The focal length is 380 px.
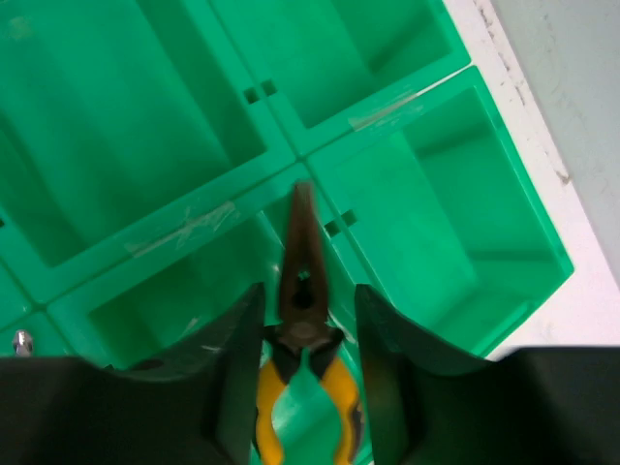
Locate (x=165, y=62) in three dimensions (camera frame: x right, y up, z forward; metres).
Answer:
(-0.090, 0.104, 0.227)

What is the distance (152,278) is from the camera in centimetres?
22.1

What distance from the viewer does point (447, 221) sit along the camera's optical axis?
288 mm

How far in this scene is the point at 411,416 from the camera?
0.065 meters

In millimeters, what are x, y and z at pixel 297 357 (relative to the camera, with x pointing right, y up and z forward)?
(-7, -49, 151)

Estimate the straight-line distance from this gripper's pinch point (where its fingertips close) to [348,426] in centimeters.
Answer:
6.4

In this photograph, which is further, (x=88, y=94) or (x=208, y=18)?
(x=88, y=94)

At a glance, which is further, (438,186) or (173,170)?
(438,186)

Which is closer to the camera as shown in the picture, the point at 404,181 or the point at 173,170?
the point at 173,170

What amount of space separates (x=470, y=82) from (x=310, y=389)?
21.0 centimetres

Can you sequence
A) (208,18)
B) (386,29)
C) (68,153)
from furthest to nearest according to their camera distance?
1. (386,29)
2. (68,153)
3. (208,18)

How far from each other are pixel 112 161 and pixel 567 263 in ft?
0.906

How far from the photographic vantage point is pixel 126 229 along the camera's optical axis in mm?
150

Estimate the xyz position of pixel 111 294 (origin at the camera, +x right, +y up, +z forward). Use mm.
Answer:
(-79, -23, 147)

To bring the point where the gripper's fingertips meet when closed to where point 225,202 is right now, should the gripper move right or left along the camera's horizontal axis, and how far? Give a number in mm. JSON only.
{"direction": "left", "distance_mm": 36}

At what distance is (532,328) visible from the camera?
318 mm

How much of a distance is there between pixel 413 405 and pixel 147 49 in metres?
0.242

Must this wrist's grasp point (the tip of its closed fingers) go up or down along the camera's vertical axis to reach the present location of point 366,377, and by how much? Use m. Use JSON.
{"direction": "down", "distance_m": 0.021}

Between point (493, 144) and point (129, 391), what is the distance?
0.746 ft

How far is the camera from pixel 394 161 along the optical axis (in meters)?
0.277

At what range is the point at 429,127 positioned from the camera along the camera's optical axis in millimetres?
253

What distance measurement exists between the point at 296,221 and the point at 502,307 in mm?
204

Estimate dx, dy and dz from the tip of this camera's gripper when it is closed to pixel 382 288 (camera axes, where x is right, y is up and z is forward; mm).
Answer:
(35, -2, 36)

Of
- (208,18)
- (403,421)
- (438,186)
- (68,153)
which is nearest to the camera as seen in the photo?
(403,421)

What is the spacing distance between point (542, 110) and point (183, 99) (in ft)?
0.975

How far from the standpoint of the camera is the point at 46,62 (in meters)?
0.208

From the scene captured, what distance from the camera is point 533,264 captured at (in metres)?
0.246
